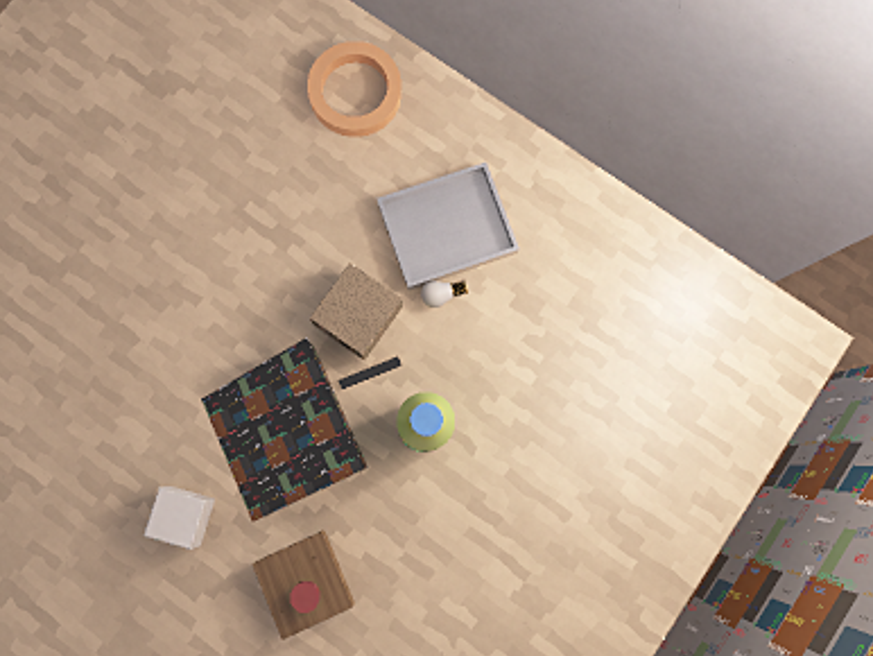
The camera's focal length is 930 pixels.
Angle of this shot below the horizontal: 82 degrees
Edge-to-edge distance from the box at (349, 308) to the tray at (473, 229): 2 cm
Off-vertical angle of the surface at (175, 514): 90 degrees
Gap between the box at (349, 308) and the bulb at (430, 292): 2 cm
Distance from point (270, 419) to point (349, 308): 14 cm
